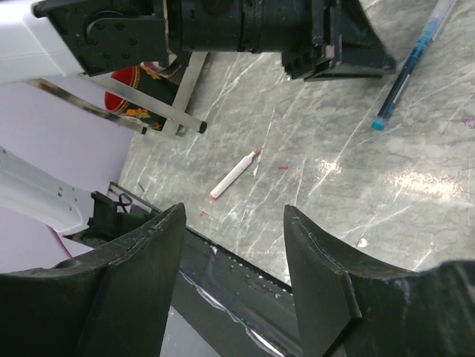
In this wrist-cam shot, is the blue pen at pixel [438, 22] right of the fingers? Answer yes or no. Yes
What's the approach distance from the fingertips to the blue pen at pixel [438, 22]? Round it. 0.21 metres
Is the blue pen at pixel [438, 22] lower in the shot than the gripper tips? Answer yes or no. No
